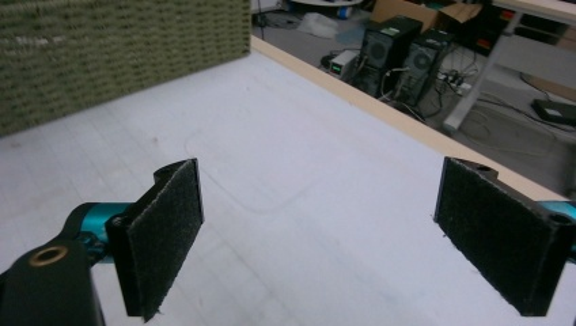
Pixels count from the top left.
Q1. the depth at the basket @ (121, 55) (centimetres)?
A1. ~35.7cm

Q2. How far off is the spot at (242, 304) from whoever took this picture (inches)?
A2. ~8.4in

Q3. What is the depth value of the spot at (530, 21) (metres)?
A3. ~1.493m

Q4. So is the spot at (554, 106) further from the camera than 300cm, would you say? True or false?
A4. false

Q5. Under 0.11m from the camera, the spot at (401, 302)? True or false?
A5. false

